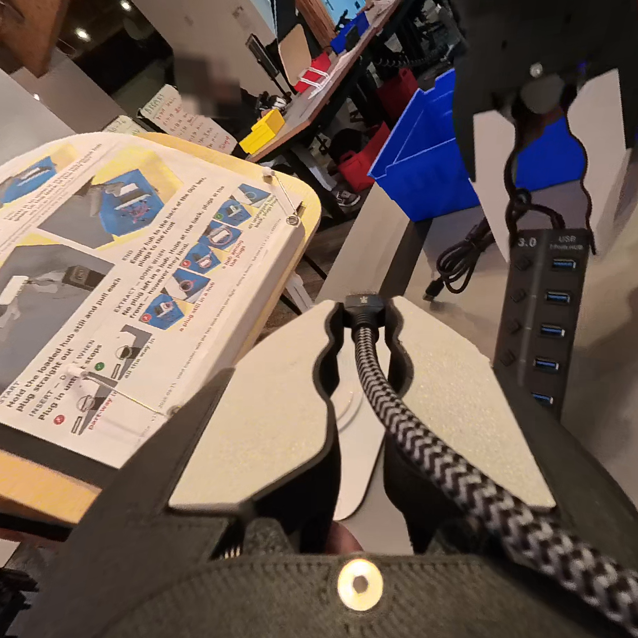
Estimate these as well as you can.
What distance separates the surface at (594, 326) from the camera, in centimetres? 26.6
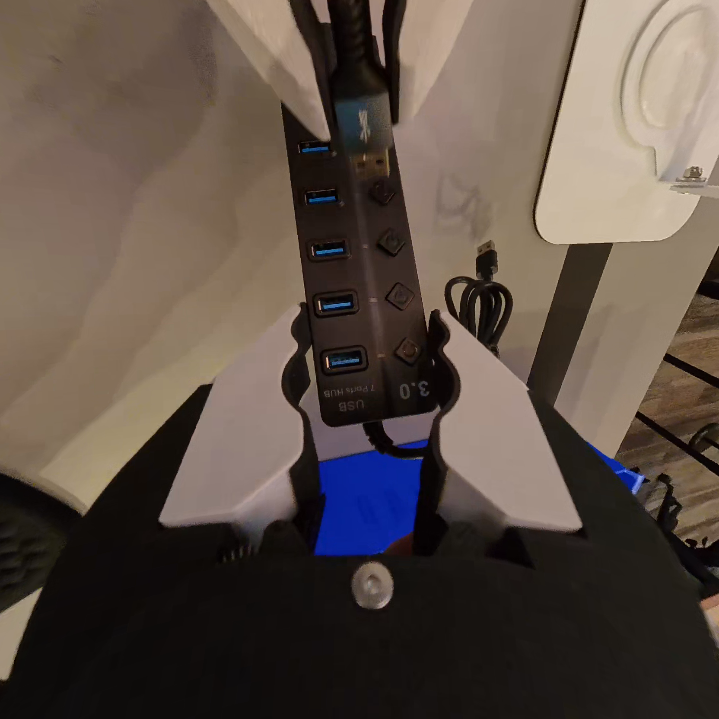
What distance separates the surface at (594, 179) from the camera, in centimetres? 25.1
